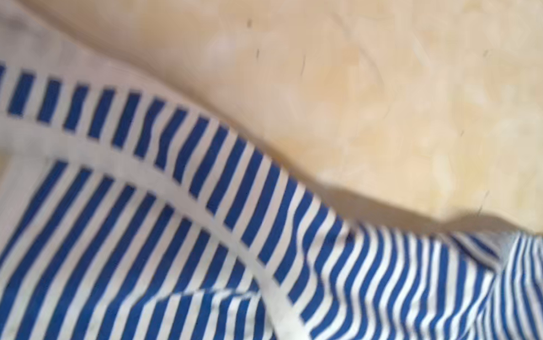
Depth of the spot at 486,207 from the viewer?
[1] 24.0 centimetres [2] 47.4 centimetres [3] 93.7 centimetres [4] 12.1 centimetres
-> [1] 24.0 centimetres
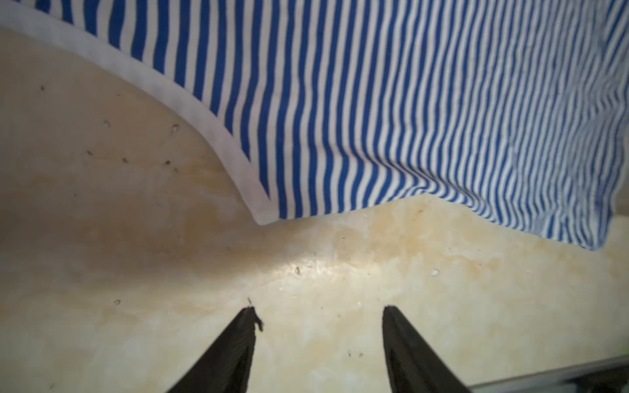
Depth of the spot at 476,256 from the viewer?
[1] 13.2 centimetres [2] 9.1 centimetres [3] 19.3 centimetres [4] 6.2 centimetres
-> [3] 19.3 centimetres
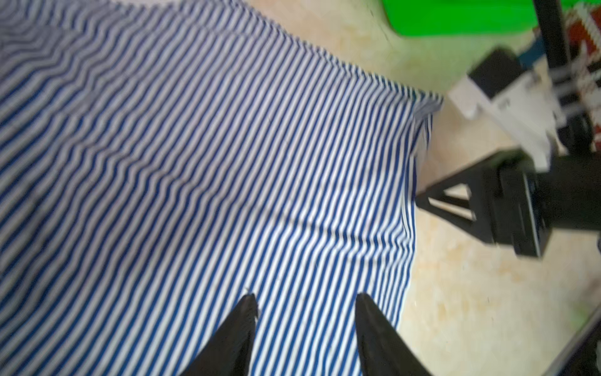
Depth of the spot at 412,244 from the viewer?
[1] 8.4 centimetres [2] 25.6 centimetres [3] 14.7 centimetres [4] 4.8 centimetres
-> [2] 25.6 centimetres
